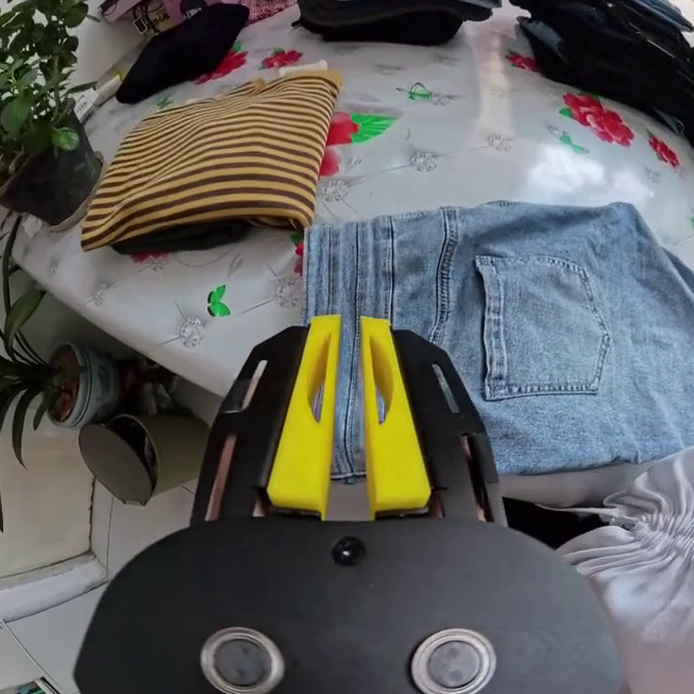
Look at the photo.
Figure out whether the spot at <241, 270> or the spot at <204, 203> is nearer the camera. spot at <204, 203>
Give the 3D distance separating the spot at <204, 203> and the spot at <257, 329>. (in cm) 17.7
Along the viewing direction, how far away is the spot at <374, 303>? (in cm) 32.3
